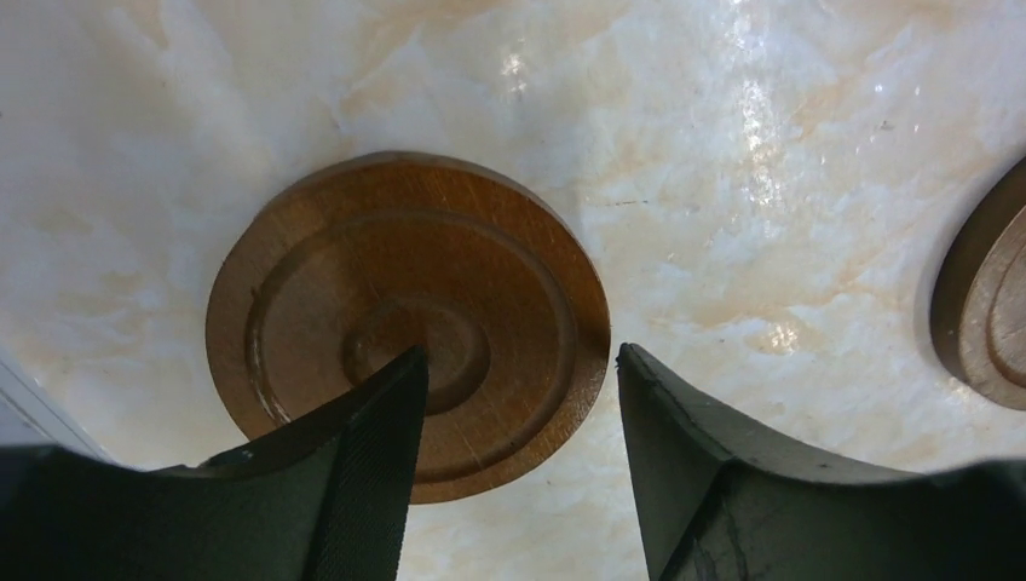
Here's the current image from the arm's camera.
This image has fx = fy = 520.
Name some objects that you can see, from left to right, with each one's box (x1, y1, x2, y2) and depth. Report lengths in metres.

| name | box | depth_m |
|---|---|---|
| round brown wooden coaster | [206, 154, 610, 502] | 0.134 |
| round brown wooden coaster | [930, 160, 1026, 409] | 0.165 |

